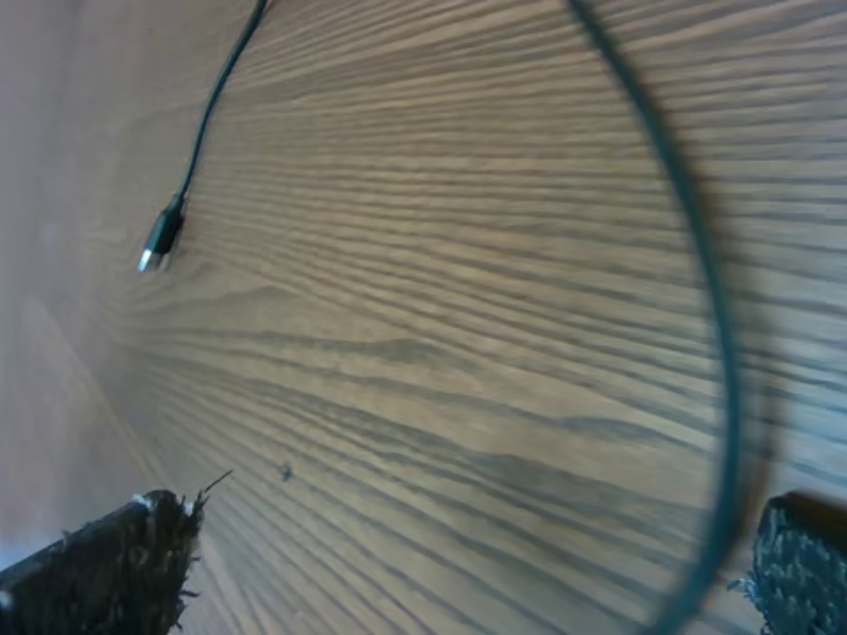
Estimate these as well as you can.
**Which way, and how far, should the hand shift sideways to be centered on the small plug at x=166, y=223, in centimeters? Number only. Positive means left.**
18.9

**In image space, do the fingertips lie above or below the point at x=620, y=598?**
above

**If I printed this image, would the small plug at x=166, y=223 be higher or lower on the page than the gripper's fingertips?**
higher

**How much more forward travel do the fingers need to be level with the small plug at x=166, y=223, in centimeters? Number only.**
25.6

